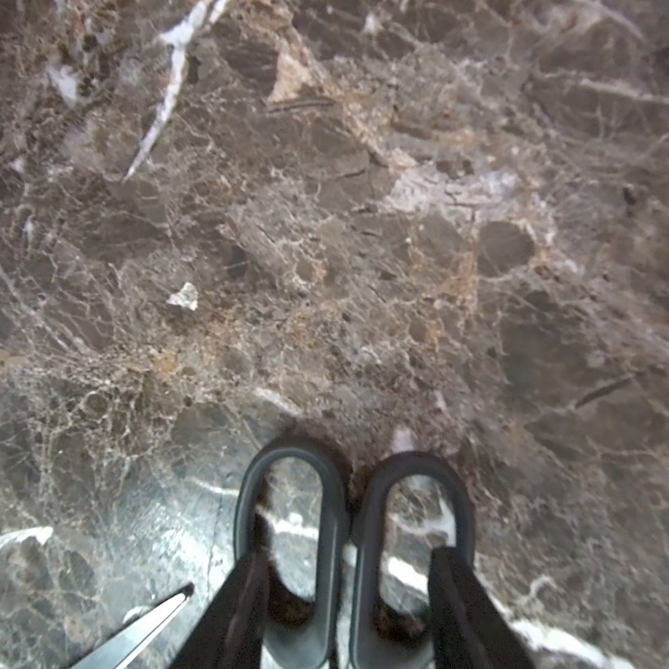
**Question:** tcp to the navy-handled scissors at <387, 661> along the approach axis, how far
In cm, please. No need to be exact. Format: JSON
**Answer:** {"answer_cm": 1}

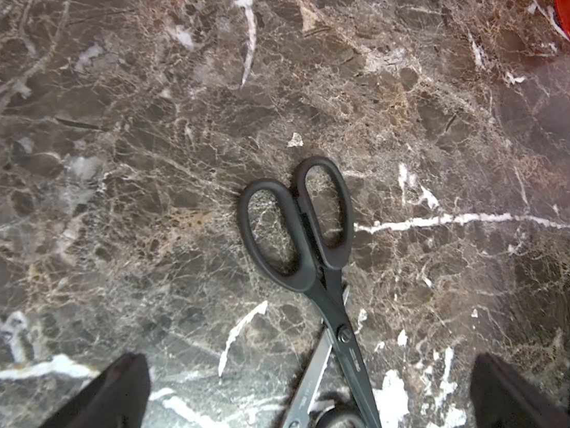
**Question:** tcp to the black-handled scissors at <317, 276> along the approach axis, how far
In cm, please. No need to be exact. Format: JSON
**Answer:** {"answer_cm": 10}

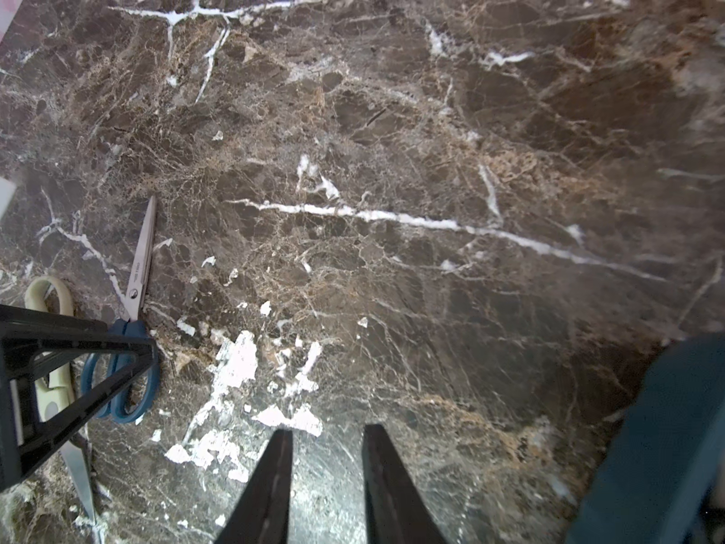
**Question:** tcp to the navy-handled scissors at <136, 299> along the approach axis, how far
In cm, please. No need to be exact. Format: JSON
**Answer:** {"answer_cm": 15}

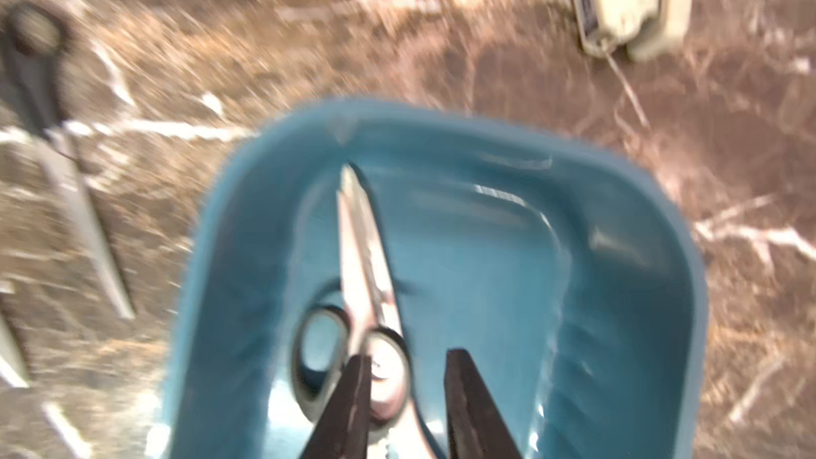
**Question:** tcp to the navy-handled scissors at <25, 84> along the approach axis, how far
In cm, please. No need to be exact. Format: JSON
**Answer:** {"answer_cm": 11}

